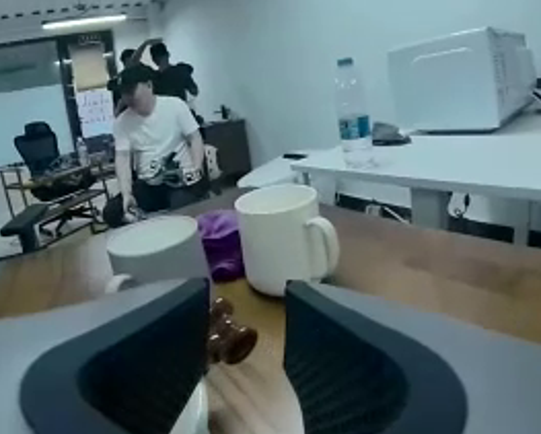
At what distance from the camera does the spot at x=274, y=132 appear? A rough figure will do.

~2.8 metres

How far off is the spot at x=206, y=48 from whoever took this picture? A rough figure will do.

~3.2 metres

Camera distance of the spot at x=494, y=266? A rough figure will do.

~0.3 metres

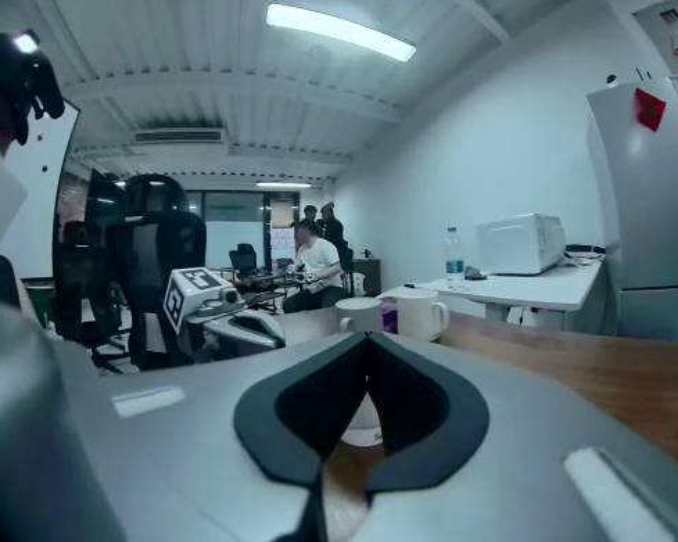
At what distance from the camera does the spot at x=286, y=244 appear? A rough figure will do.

~4.4 metres

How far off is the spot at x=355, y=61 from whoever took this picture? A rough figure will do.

~1.6 metres

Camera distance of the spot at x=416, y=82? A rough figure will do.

~1.8 metres

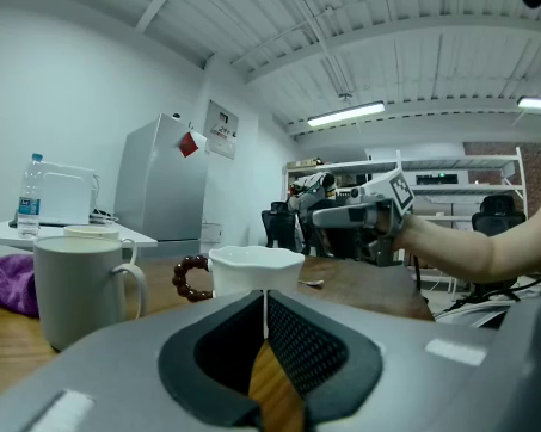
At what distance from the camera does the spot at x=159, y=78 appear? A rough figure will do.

~1.5 metres

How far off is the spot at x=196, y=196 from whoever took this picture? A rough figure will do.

~1.3 metres

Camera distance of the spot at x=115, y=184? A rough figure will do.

~1.3 metres

